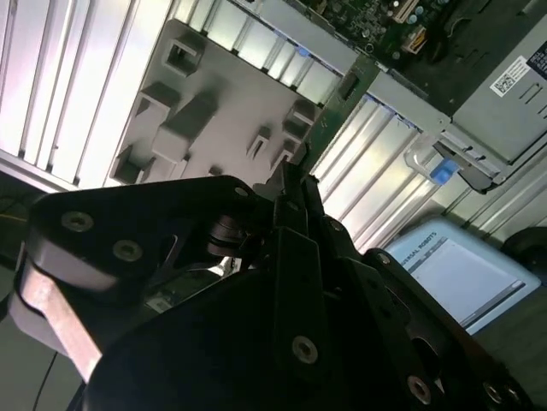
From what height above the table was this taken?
~41.7cm
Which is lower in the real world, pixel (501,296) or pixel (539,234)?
pixel (539,234)
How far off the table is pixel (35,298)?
~36.7cm
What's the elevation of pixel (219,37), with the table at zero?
~0.0cm
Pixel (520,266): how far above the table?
~2.8cm
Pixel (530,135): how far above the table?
~16.4cm
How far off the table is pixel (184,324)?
~37.4cm
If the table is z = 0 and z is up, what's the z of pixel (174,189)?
~33.2cm
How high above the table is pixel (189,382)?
~38.5cm
